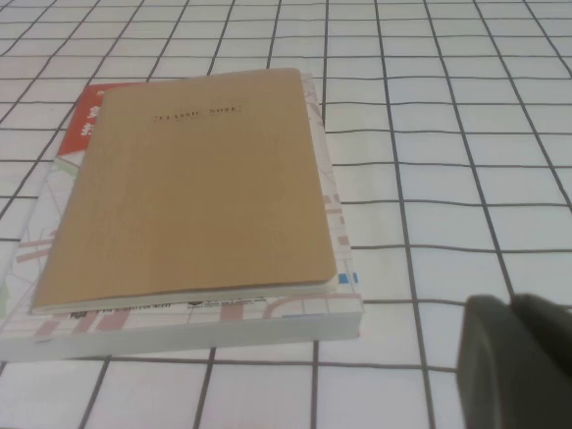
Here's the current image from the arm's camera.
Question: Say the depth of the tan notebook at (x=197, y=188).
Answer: 33.7 cm.

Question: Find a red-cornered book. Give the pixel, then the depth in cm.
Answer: (x=79, y=115), 43.0 cm

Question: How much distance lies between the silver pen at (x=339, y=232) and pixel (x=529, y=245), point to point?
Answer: Not found.

